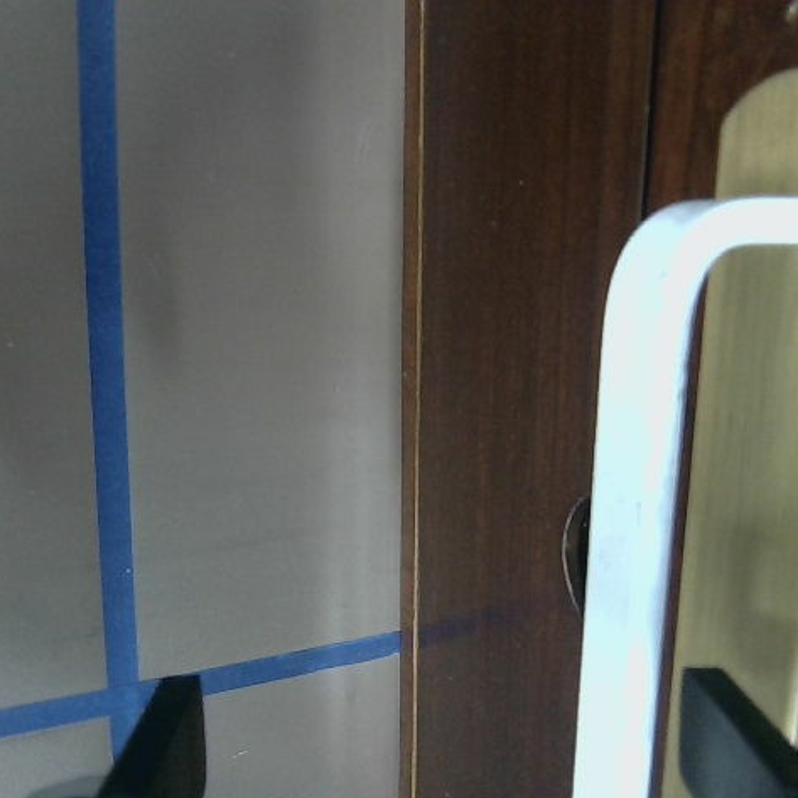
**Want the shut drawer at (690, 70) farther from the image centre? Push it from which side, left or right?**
left

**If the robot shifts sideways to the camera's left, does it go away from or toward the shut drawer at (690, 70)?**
away from

